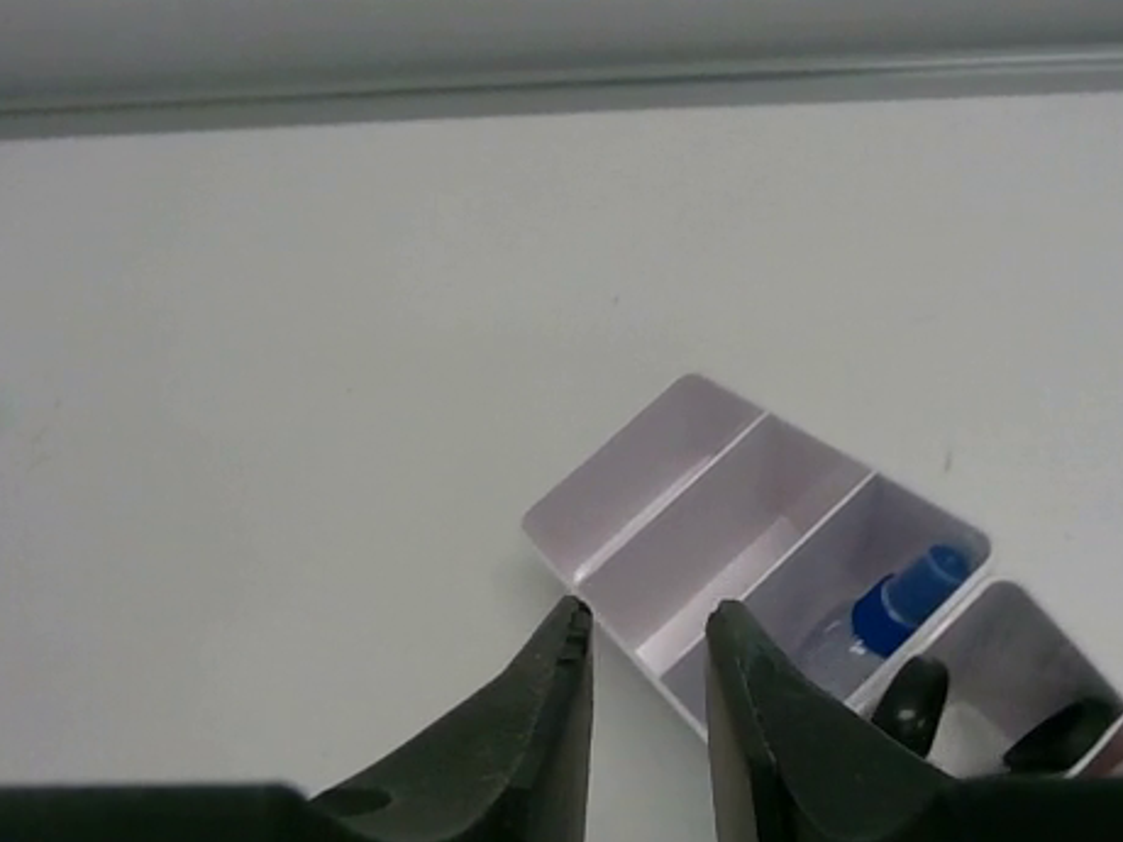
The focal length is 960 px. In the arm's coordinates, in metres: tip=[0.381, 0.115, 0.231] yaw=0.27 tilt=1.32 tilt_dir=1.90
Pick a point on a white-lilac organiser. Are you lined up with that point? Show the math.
White-lilac organiser: at (675, 430)
Going straight down, the gripper lands at: (783, 824)
Gap right in the picture ≈ -0.030 m
Gap up in the picture ≈ 0.146 m
Picture right, in the arm's axes = (cos(yaw), sin(yaw)) = (cos(0.27), sin(0.27)) = (0.964, 0.267)
Picture up, in the arm's axes = (-sin(yaw), cos(yaw)) = (-0.267, 0.964)
Move = gap right × picture right + gap up × picture up = -0.030 × (0.964, 0.267) + 0.146 × (-0.267, 0.964) = (-0.068, 0.133) m
New position = tip + move = (0.381, 0.115) + (-0.068, 0.133) = (0.313, 0.248) m
Length of the move = √((-0.068)² + 0.133²) = 0.149 m
Lined up (within 0.02 m)? 0.149 ≥ 0.02, so no
